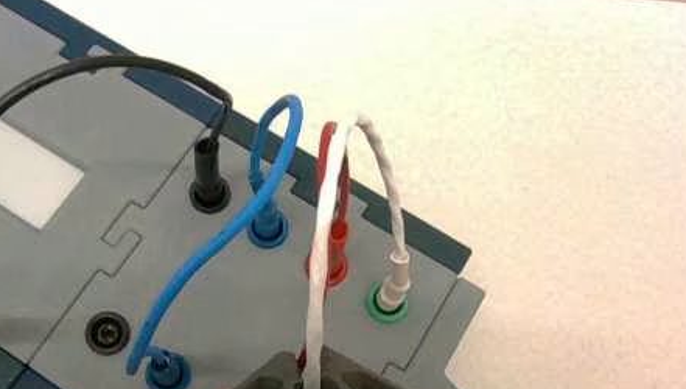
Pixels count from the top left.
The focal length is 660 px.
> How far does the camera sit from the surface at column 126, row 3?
0.35 metres.
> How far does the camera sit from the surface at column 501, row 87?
0.36 metres.
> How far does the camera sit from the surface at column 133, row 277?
0.21 metres.
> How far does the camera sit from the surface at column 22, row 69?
0.23 metres.
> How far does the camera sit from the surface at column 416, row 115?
0.35 metres.
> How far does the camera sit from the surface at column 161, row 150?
0.23 metres.
